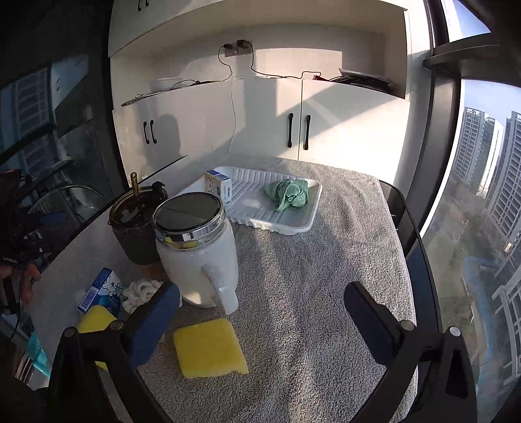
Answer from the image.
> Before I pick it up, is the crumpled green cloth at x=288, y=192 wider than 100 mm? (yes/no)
no
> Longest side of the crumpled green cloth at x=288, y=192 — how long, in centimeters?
8.7
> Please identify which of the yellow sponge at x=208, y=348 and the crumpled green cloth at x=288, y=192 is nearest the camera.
yellow sponge
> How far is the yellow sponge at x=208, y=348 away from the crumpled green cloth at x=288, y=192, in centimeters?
29.0
